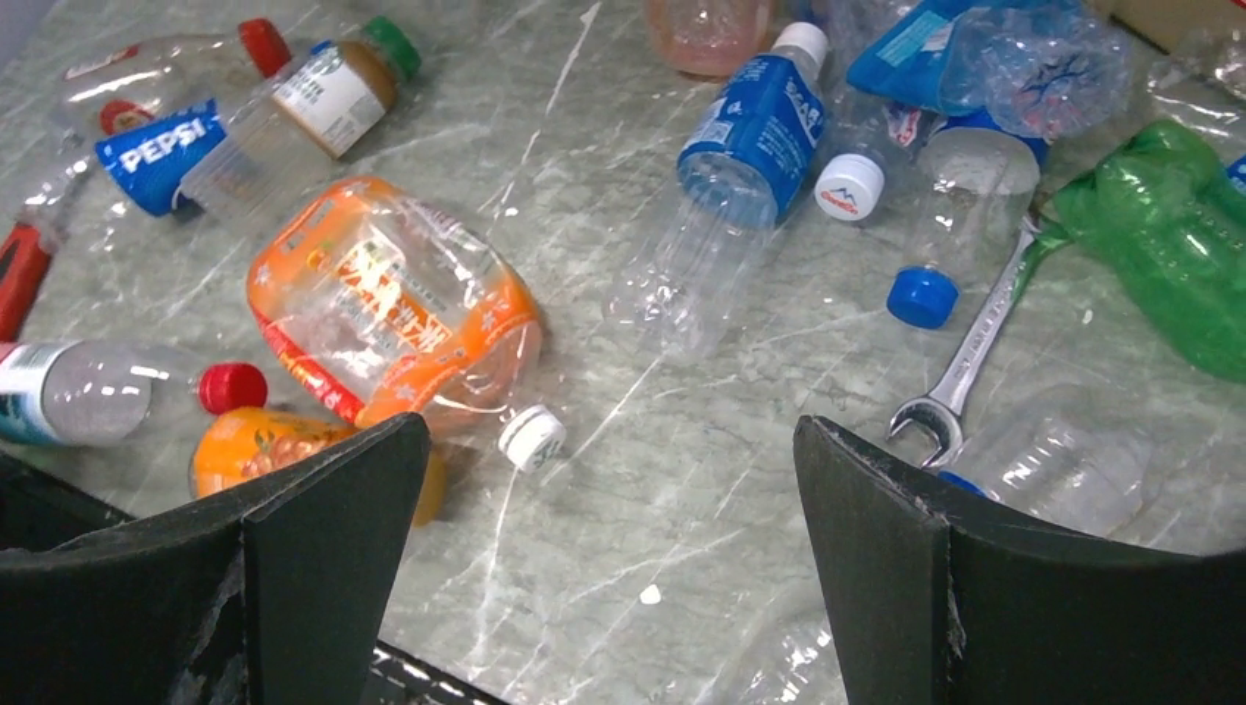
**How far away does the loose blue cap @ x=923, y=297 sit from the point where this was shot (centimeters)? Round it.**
31 centimeters

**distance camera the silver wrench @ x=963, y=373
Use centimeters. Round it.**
32 centimeters

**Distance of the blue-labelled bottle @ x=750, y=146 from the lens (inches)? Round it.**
13 inches

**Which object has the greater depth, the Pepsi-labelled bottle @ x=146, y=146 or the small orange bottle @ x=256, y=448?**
The Pepsi-labelled bottle

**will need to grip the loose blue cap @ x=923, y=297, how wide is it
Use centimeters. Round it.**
3 centimeters

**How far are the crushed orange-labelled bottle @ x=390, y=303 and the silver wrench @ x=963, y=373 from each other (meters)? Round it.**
0.30 meters

